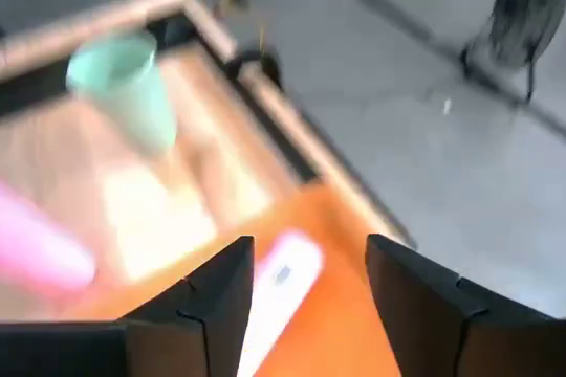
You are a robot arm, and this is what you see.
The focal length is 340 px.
[request] how far away is the green cup from the gripper's fingertips in x, y and z? use cm and camera axes x right, y down, z forward, measuring from the fingertips.
[reply] -18.4, -14.0, 23.3
[request] From the gripper's fingertips, what is the position of the pink bottle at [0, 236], in cm? Axes: x right, y down, z forward.
[reply] -19.0, 1.2, 10.4
